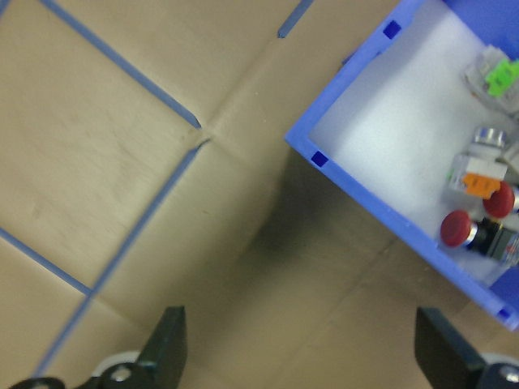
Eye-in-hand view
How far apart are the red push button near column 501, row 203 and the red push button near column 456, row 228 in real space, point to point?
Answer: approx. 1.8 in
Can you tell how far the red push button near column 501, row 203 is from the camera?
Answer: approx. 13.7 in
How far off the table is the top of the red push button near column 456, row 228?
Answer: approx. 2.6 in
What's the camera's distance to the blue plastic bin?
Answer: approx. 14.9 in
